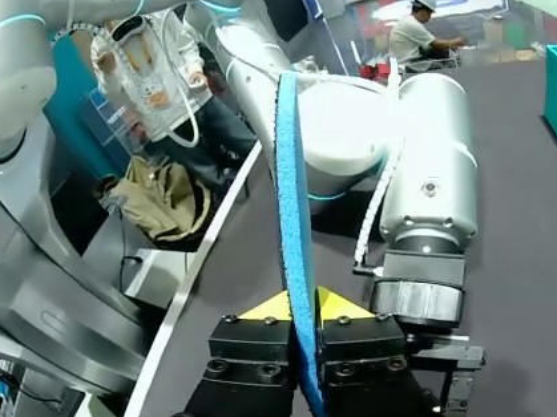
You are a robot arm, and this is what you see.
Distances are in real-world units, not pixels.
Operator: Work out how far the spot at pixel <103, 15> is from the spot at pixel <138, 205>. No need to be exact.
Robot: Around 1163 mm.
Operator: hey which is further back, the spot at pixel <138, 205> or the spot at pixel <222, 352>
Robot: The spot at pixel <138, 205>.
Operator: What's the range from the camera to the spot at pixel <435, 315>? No need to be exact.
Robot: Around 141 mm.
Operator: Depth reading at the spot at pixel <310, 89>? No need to be exact.
Robot: Around 265 mm.
Operator: Which is closer: the spot at pixel <266, 205>, the spot at pixel <319, 152>?
Robot: The spot at pixel <319, 152>.
Operator: Checking: how far is the spot at pixel <310, 89> from the spot at pixel <435, 315>? No need to be exact.
Robot: Around 231 mm.
